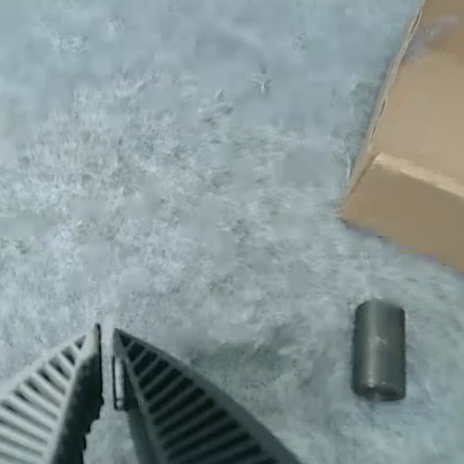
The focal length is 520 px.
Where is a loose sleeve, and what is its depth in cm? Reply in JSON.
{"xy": [380, 350], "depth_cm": 18.8}
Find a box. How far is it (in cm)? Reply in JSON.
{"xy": [438, 213], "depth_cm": 21.0}
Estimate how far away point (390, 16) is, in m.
0.30
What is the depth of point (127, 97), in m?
0.26
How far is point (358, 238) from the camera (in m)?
0.23
